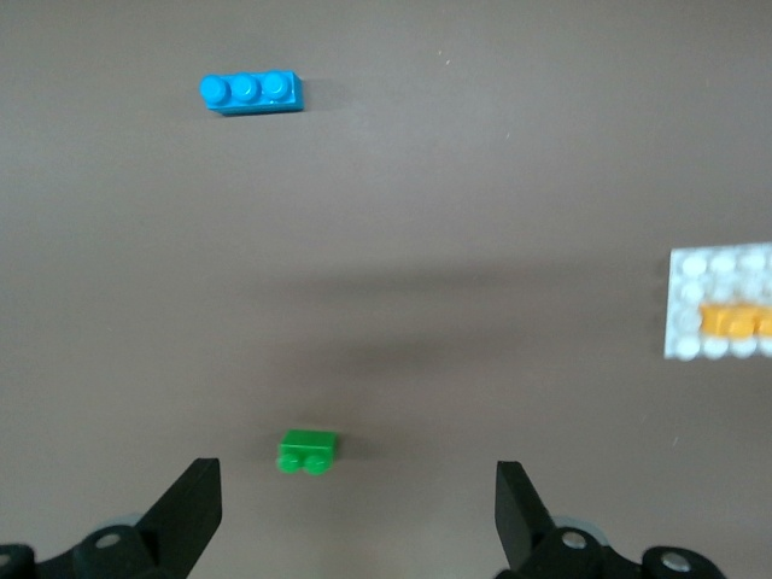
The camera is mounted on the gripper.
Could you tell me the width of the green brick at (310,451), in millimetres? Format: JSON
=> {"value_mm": 70}
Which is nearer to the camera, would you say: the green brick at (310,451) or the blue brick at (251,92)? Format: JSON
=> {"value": "blue brick"}
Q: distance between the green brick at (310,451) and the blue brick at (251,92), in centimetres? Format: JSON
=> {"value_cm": 40.8}
